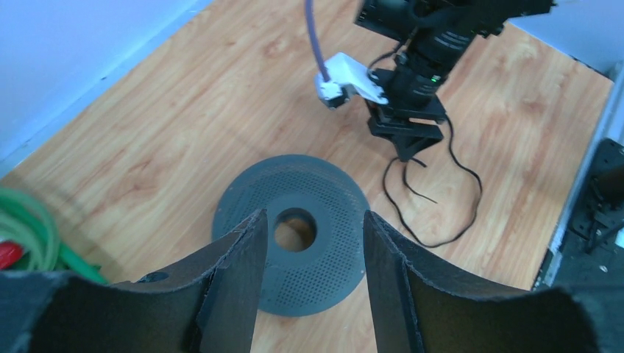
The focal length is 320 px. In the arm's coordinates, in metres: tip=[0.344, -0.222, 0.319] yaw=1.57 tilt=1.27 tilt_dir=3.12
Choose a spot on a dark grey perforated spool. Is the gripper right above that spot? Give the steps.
Dark grey perforated spool: pixel (313, 276)
Where the gripper would land: (303, 270)
Gap right in the image ~ 0.011 m
Gap up in the image ~ -0.007 m
Image right, in the arm's axes = (cos(yaw), sin(yaw)) = (cos(1.57), sin(1.57)) = (0.001, 1.000)
Image up, in the arm's axes = (-sin(yaw), cos(yaw)) = (-1.000, 0.001)
Move = gap right * image right + gap up * image up = 0.011 * (0.001, 1.000) + (-0.007) * (-1.000, 0.001) = (0.007, 0.011) m
New position = tip + move = (0.344, -0.222) + (0.007, 0.011) = (0.351, -0.211) m
Distance to move = sqrt(0.007**2 + 0.011**2) = 0.013 m
Lined up (within 0.02 m)? 0.013 < 0.02, so yes
